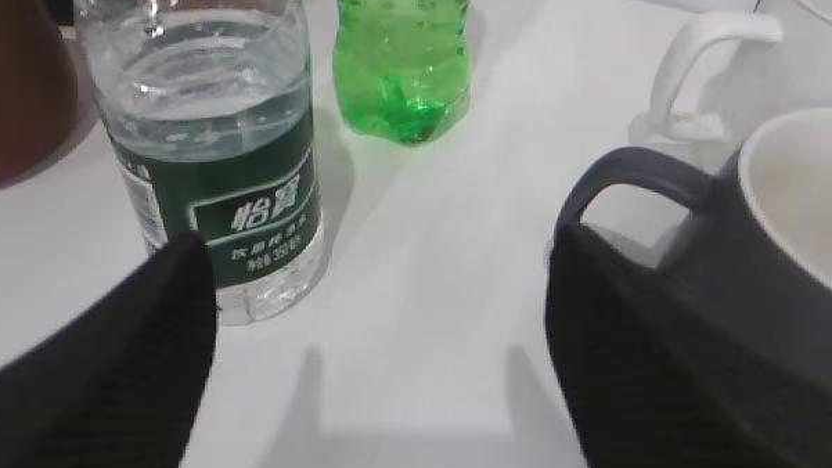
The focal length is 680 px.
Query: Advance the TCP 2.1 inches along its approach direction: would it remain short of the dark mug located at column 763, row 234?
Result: no
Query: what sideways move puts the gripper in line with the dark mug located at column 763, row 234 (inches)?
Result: 3.2 to the right
